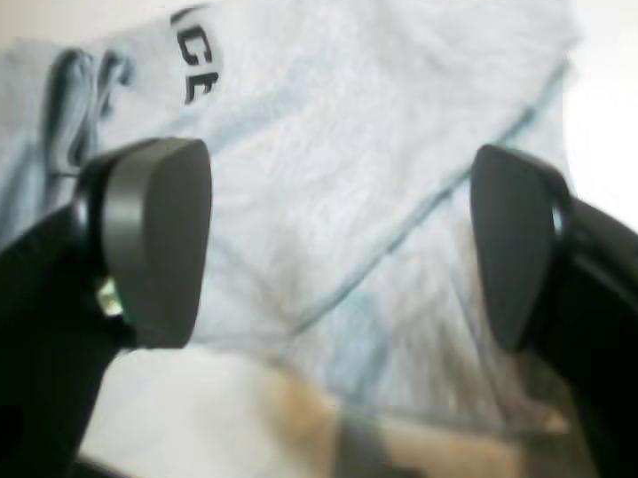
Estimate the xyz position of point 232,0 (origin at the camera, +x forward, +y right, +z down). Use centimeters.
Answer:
(24.9, -4.5, -12.5)

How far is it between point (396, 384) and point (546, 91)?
0.14 m

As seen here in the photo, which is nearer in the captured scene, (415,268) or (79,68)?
(415,268)

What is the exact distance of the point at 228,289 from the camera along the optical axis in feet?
0.86

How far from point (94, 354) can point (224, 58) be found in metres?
0.21

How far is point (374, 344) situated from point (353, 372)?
17mm

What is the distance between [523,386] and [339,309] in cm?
8.3

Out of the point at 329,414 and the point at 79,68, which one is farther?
the point at 79,68

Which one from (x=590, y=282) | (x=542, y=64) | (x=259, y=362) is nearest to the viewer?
(x=590, y=282)

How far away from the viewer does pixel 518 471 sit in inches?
7.28

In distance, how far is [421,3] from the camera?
0.20 m

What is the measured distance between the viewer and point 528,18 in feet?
0.55

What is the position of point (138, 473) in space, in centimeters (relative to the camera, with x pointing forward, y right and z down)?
(29.0, -10.3, 13.4)

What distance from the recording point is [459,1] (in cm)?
18.4

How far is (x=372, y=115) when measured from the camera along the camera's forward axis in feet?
0.73

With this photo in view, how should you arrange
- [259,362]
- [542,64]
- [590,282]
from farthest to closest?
[259,362] → [542,64] → [590,282]

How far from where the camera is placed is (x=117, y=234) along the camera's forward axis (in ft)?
0.25

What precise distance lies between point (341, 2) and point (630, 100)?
12.9 centimetres

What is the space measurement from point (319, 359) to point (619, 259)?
7.04 inches

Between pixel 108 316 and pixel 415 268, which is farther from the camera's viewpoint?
pixel 415 268

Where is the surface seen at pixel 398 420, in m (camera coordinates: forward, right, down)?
(0.210, 0.034, 0.077)

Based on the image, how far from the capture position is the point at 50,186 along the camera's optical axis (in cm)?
34.1

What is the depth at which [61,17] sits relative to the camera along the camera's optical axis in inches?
14.61
